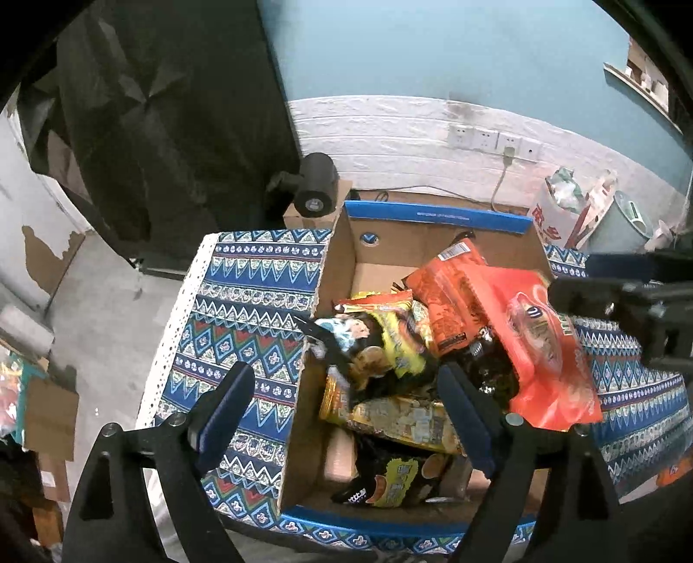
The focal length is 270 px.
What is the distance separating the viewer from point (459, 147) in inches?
27.40

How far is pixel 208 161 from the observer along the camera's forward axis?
0.44 metres

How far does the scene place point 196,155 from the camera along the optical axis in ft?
1.35

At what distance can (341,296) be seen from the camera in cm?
28.2

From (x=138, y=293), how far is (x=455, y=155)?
54.64 inches

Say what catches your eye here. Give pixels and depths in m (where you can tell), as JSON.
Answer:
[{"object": "open cardboard box", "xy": [433, 214], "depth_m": 0.263}, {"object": "white bag", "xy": [559, 212], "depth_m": 0.576}, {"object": "blue zigzag-patterned tablecloth", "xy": [243, 303], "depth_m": 0.348}, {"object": "yellow-and-black packet", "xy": [390, 347]}, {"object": "red-orange packet", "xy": [451, 295], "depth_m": 0.215}]

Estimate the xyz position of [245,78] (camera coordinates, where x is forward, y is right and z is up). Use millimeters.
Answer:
(439, -232, 500)

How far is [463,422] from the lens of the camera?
0.08m

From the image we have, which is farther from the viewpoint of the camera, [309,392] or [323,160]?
[323,160]

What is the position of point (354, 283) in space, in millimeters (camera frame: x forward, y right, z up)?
(341, 12, 11)

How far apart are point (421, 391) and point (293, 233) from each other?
0.30m

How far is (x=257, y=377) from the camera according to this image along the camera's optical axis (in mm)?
296

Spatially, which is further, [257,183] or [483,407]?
[257,183]

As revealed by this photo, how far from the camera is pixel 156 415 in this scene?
0.865 feet

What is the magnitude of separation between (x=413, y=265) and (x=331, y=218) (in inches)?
19.49

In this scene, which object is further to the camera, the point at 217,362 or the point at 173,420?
the point at 217,362

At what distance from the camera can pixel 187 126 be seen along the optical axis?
357 millimetres

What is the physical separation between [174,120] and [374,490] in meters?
0.59
